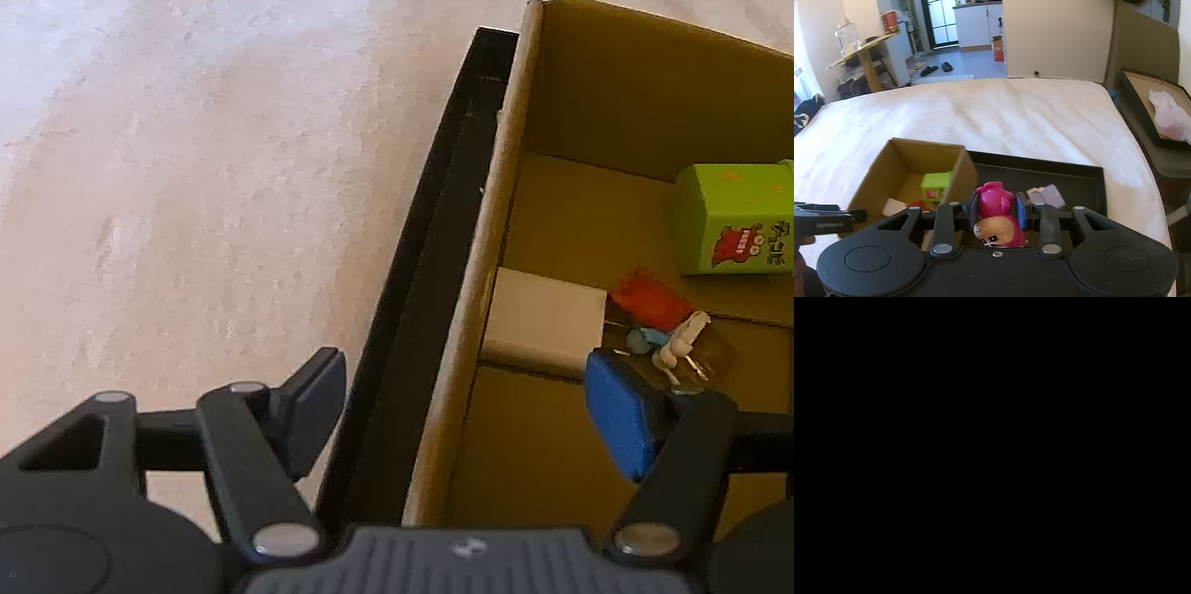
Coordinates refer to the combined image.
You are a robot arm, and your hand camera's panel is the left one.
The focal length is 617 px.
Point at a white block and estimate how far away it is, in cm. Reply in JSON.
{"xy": [545, 318], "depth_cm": 23.6}
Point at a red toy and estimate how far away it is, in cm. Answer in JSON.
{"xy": [649, 299], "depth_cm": 24.1}
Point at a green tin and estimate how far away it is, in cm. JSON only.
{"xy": [742, 220], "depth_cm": 23.0}
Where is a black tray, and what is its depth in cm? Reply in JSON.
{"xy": [424, 191], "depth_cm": 27.6}
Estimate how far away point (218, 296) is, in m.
0.263
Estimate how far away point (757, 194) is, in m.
0.234
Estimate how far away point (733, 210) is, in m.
0.230
